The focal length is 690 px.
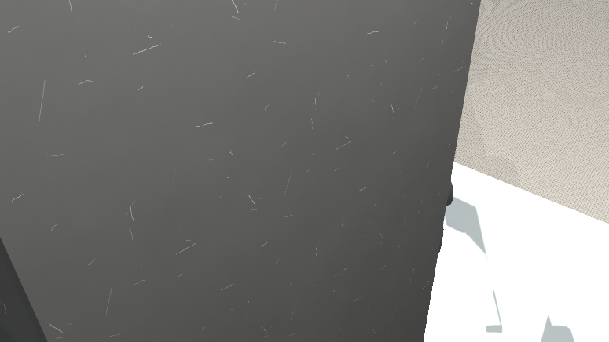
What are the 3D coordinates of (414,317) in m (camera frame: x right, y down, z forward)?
(0.100, 0.134, 0.628)

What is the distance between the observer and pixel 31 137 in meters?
0.250

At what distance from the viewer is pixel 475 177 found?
0.962 m

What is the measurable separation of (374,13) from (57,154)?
180 mm

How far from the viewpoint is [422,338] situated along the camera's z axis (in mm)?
673

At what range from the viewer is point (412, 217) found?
52.0cm

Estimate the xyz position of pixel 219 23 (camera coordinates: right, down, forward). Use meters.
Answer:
(-0.035, -0.061, 0.288)

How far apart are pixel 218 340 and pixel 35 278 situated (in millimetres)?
146

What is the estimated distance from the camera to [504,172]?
2.034 metres

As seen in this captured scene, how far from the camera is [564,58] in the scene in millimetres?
2495

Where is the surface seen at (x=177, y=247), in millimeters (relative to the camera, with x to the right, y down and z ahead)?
(-62, 37, 337)

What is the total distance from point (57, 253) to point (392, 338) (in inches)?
15.40

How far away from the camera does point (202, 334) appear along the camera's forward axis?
390mm

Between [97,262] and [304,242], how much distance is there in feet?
0.491

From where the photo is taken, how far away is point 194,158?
1.037ft

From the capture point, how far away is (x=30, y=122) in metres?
0.247
